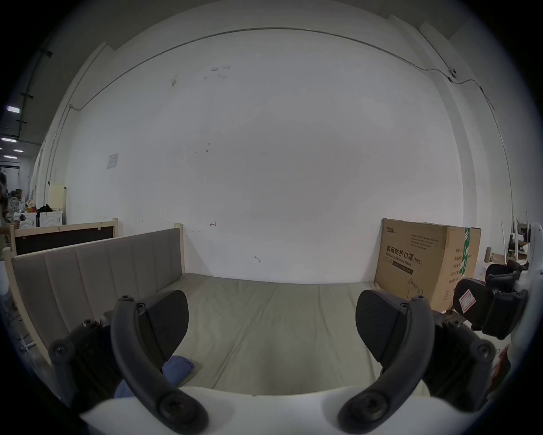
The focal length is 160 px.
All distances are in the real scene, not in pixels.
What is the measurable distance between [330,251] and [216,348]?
0.91 m

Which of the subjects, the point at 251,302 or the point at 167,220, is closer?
the point at 251,302

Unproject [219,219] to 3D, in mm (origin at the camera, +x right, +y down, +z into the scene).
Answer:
(-369, 11, 1102)

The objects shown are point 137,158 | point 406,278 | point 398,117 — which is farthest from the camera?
point 137,158

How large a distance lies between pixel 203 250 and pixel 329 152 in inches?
45.83

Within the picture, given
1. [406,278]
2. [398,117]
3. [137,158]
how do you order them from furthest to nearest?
1. [137,158]
2. [398,117]
3. [406,278]

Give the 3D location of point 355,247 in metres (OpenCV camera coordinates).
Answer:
(0.609, 0.212, 1.062)

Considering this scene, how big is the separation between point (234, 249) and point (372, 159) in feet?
4.07

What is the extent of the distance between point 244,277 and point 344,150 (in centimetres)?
117.9

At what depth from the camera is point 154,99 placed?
1.06 m

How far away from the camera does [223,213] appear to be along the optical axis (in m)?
1.10

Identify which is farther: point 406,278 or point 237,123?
point 237,123

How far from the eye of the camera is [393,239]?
89.1cm

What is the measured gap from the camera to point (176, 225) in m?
1.09

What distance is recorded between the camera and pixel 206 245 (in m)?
1.11

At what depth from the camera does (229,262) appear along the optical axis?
3.642 ft

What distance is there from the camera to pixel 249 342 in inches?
19.42

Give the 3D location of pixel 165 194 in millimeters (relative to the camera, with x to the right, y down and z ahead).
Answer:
(-850, -188, 1106)

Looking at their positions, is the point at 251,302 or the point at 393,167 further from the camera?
the point at 393,167

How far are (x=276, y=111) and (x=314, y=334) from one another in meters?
1.40

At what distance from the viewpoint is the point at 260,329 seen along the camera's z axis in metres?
0.58

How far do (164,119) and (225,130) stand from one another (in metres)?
0.68

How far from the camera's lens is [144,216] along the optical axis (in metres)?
1.12
